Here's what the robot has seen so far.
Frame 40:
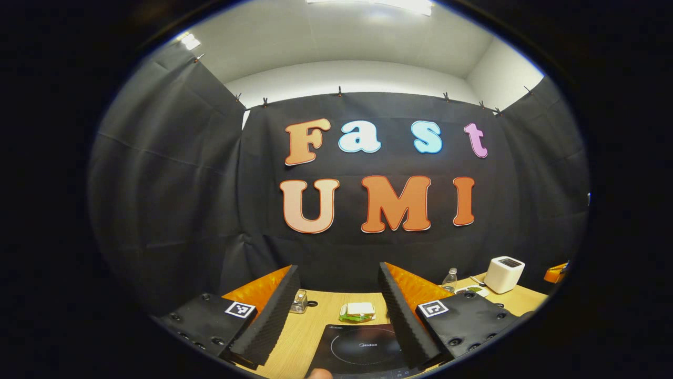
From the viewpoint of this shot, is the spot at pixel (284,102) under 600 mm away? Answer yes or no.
no
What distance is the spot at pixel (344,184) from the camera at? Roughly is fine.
Somewhere near 854 mm.
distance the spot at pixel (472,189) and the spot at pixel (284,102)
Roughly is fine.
I'd say 1377 mm.
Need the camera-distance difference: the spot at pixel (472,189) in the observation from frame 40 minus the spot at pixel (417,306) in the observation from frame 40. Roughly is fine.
The spot at pixel (472,189) in the observation from frame 40 is 685 mm farther back.
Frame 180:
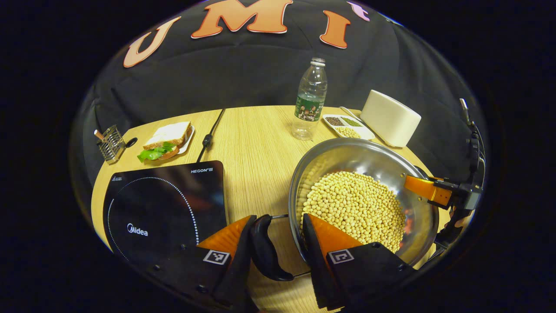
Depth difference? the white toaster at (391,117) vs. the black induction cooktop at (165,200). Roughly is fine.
Close to 186 mm.
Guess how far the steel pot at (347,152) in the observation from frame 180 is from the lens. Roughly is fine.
About 219 mm from the camera.
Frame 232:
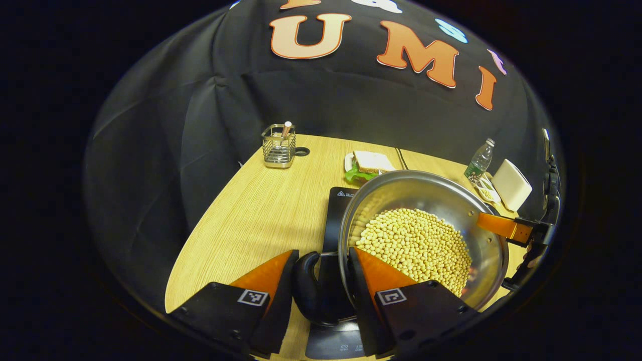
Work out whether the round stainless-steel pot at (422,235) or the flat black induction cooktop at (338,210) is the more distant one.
The flat black induction cooktop, I'd say.
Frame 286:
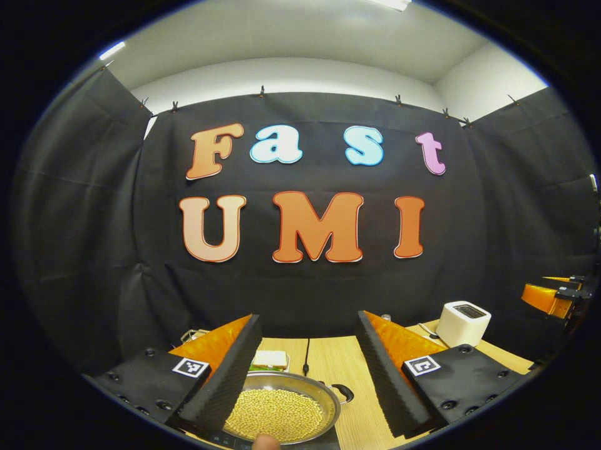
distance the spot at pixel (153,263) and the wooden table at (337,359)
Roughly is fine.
Close to 912 mm.
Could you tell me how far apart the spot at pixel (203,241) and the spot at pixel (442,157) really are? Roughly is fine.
They're about 1296 mm apart.
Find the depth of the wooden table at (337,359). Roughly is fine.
The depth is 520 mm.
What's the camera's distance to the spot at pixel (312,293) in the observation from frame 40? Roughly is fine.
Depth: 681 mm.
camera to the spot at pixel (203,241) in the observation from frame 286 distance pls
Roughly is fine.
Around 794 mm.
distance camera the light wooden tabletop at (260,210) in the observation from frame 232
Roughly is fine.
Its depth is about 290 mm.
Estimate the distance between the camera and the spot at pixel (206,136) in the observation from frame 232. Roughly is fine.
Estimated at 540 mm.
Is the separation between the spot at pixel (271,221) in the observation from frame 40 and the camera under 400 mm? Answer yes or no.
no
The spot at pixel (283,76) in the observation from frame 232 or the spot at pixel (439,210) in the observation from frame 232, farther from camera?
The spot at pixel (283,76) in the observation from frame 232 lies farther out.
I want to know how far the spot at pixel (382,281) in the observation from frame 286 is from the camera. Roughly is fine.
Roughly 794 mm from the viewpoint.
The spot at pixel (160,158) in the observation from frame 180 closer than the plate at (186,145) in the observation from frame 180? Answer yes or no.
yes
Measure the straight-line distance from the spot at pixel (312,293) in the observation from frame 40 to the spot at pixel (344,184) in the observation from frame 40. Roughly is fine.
The distance is about 655 mm.
